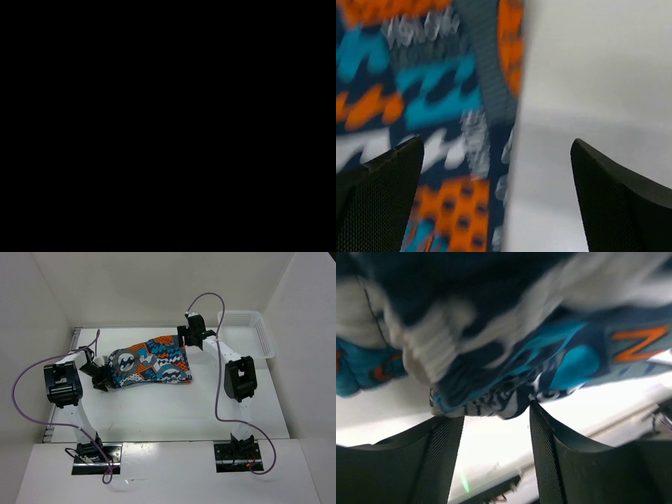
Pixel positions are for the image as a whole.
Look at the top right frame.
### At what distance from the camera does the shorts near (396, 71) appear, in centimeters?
around 25.1 centimeters

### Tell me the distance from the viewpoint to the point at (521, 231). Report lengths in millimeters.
around 261 millimeters

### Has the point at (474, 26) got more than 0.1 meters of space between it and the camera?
yes

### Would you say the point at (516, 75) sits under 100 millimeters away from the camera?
no

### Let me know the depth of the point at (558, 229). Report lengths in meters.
around 0.259 meters

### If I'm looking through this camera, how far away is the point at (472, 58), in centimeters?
around 24.6 centimeters

